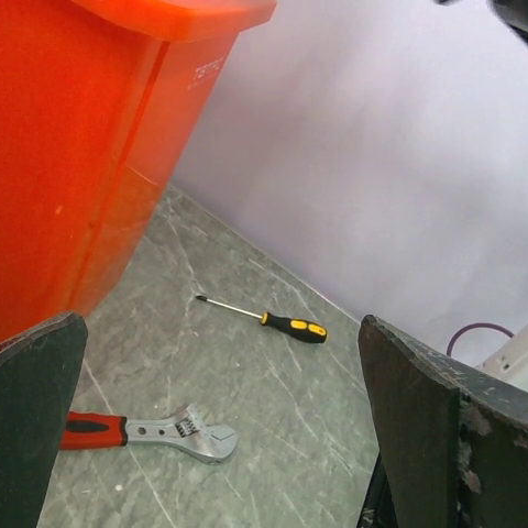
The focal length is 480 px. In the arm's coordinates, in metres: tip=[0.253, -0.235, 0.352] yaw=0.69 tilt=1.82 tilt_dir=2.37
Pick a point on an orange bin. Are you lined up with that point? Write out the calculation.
Orange bin: pixel (9, 109)
Where the gripper would land if lowered vertically: below the picture
Gap right in the picture ≈ -0.138 m
Gap up in the picture ≈ 0.203 m
Picture right, in the arm's axes = (cos(yaw), sin(yaw)) = (cos(0.69), sin(0.69)) = (0.771, 0.637)
Picture up, in the arm's axes = (-sin(yaw), cos(yaw)) = (-0.637, 0.771)
Move = gap right × picture right + gap up × picture up = -0.138 × (0.771, 0.637) + 0.203 × (-0.637, 0.771) = (-0.236, 0.069) m
Target = tip + move = (0.253, -0.235) + (-0.236, 0.069) = (0.017, -0.166) m
Length of the move = √((-0.236)² + 0.069²) = 0.246 m
Lined up (within 0.02 m)? 0.246 ≥ 0.02, so no
